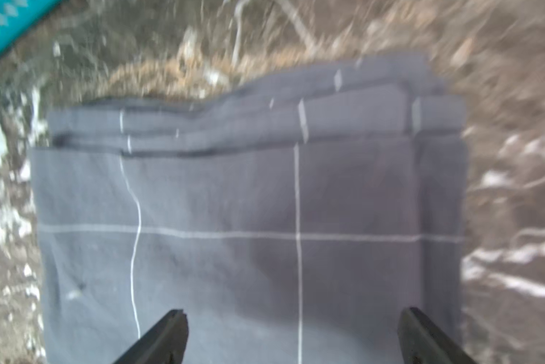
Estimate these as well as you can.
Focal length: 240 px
Ignoring left-right and up-down, how far ahead of the fingers along the tool axis is the grey grid-lined cloth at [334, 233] in meters? Round it. -> Still 0.04 m.
Looking at the image, is the grey grid-lined cloth situated on the gripper's left or right? -> Right.
